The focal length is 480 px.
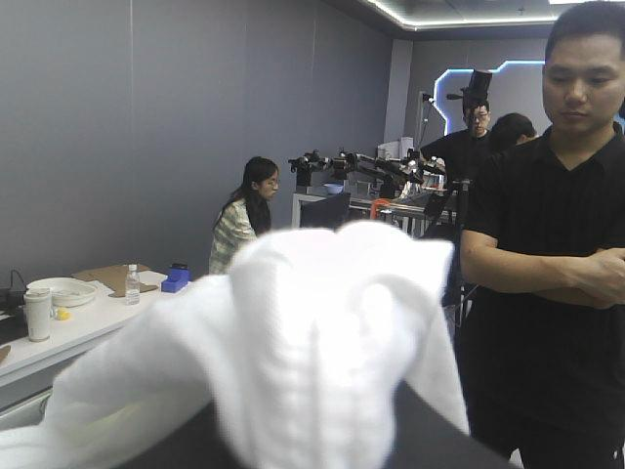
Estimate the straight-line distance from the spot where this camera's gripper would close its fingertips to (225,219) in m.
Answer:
2.282

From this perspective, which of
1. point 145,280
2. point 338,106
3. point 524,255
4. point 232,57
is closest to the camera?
point 524,255

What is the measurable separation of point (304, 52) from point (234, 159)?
1116mm

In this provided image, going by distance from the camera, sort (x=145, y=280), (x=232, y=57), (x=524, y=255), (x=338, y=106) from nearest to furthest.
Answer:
(x=524, y=255) → (x=145, y=280) → (x=232, y=57) → (x=338, y=106)

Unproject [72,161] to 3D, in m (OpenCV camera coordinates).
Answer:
(-1.139, -0.239, 2.324)

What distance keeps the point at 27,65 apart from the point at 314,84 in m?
2.340

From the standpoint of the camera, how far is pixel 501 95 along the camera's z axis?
15.560ft

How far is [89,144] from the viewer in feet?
7.810

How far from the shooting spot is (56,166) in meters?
2.258

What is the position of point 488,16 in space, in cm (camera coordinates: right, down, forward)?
(169.4, -186.7, 464.6)

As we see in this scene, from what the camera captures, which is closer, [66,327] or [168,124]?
[66,327]

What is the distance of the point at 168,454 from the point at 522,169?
1115 mm

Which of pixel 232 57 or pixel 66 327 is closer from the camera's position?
pixel 66 327

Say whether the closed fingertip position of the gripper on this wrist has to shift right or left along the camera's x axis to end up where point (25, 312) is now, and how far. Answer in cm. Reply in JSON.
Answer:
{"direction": "left", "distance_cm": 98.6}

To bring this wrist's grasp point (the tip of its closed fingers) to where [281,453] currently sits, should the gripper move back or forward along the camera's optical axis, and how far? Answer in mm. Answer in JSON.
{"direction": "back", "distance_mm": 61}

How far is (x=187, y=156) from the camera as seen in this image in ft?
9.653

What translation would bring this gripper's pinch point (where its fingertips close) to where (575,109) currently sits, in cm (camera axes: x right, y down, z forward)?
(48.2, -21.8, 76.8)

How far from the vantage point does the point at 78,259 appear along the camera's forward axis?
2.451m

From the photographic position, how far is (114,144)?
8.197ft

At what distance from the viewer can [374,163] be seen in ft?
9.439

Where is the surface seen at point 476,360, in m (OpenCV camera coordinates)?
(0.408, 0.367, 1.202)

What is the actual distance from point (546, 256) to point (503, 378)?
0.346m

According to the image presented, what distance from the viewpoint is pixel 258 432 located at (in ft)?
0.222

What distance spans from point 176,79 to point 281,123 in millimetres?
1096

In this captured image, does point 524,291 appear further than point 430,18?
No

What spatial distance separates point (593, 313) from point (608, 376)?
13.7cm

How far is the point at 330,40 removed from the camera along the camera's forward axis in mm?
4094
